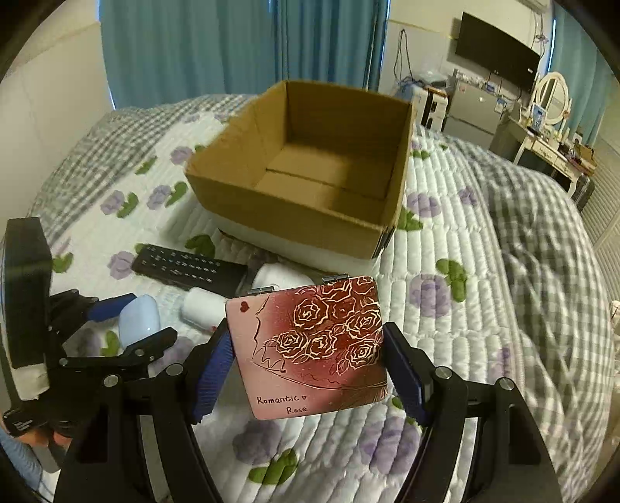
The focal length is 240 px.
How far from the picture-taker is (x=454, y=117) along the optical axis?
1192 mm

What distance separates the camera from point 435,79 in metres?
1.08

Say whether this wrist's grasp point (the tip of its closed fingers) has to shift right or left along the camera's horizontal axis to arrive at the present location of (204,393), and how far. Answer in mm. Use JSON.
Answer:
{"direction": "left", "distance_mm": 37}

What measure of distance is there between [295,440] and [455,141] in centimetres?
55.8

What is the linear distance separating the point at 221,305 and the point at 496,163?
0.45 m

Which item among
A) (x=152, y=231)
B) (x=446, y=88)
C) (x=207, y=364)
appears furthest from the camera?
(x=446, y=88)

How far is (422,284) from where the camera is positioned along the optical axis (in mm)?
213

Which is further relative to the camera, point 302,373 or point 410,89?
point 410,89

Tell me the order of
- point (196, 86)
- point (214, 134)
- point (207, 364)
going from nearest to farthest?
point (207, 364) → point (214, 134) → point (196, 86)

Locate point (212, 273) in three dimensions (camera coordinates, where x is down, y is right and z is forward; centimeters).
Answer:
(1.4, -10.0, 23.4)

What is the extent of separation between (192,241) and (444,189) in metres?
0.34

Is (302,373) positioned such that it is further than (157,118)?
No

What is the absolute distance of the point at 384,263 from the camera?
0.800 feet

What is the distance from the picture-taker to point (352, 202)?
0.958 ft

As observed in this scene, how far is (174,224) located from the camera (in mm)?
280

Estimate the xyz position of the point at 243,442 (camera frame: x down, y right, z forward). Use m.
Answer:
(0.153, -0.055, 0.151)

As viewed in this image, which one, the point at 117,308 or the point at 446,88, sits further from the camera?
the point at 446,88

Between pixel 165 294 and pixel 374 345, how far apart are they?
228 mm

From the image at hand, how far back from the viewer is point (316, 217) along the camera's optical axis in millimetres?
162

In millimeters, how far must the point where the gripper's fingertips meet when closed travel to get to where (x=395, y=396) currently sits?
91

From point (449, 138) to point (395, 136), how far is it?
23.2 centimetres

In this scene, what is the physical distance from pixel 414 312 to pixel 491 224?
0.15 m

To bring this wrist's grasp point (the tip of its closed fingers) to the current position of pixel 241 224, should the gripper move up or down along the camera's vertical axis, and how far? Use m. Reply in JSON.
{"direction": "up", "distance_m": 0.070}

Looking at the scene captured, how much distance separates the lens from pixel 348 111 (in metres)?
0.28

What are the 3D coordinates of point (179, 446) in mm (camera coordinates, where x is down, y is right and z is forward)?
(48, -33, 40)

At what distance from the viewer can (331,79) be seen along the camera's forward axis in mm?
1638

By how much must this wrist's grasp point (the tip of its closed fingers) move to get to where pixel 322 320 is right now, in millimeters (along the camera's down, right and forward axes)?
(-11, 4, -31)
